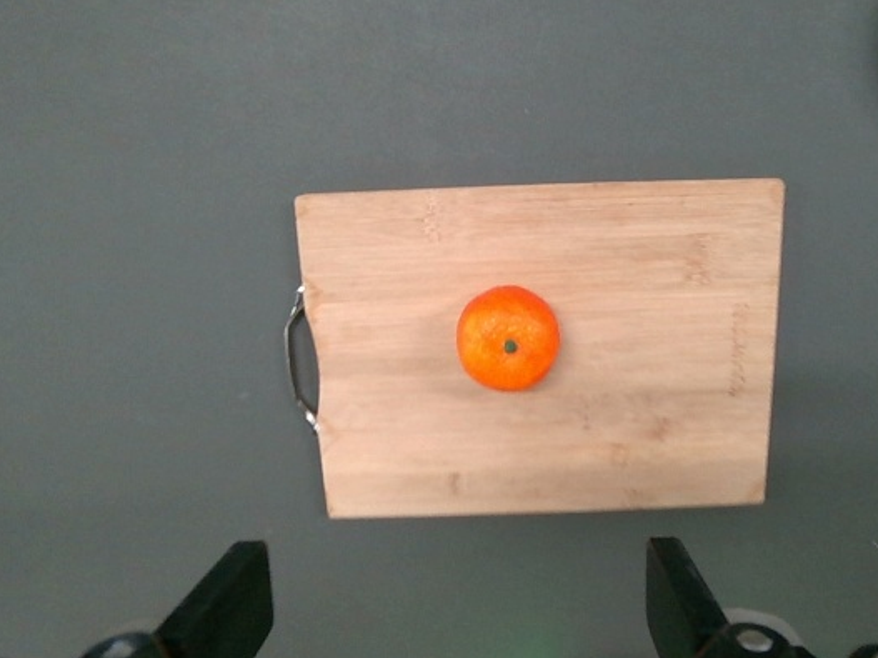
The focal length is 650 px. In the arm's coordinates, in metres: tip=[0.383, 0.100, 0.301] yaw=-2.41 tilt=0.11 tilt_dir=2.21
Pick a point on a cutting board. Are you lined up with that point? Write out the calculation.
Cutting board: at (657, 272)
Going straight down, the gripper lands at: (488, 359)
Offset right in the picture ≈ 0.115 m
Offset up in the picture ≈ 0.047 m
Picture right, in the arm's axes = (cos(yaw), sin(yaw)) = (cos(-2.41), sin(-2.41)) = (-0.744, -0.668)
Picture up, in the arm's axes = (-sin(yaw), cos(yaw)) = (0.668, -0.744)
Move = offset right * picture right + offset up * picture up = 0.115 * (-0.744, -0.668) + 0.047 * (0.668, -0.744) = (-0.054, -0.112) m
New position = tip + move = (0.383, 0.100) + (-0.054, -0.112) = (0.329, -0.012) m
Length of the move = sqrt((-0.054)^2 + (-0.112)^2) = 0.124 m
Lined up (within 0.02 m)? 0.124 >= 0.02, so no
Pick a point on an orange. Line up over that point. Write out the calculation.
Orange: at (508, 329)
Going straight down, the gripper lands at: (488, 359)
Offset right in the picture ≈ 0.013 m
Offset up in the picture ≈ 0.019 m
Picture right, in the arm's axes = (cos(yaw), sin(yaw)) = (cos(-2.41), sin(-2.41)) = (-0.744, -0.668)
Picture up, in the arm's axes = (-sin(yaw), cos(yaw)) = (0.668, -0.744)
Move = offset right * picture right + offset up * picture up = 0.013 * (-0.744, -0.668) + 0.019 * (0.668, -0.744) = (0.003, -0.023) m
New position = tip + move = (0.383, 0.100) + (0.003, -0.023) = (0.386, 0.077) m
Length of the move = sqrt(0.003^2 + (-0.023)^2) = 0.023 m
Already lined up (within 0.02 m)? 0.023 >= 0.02, so no
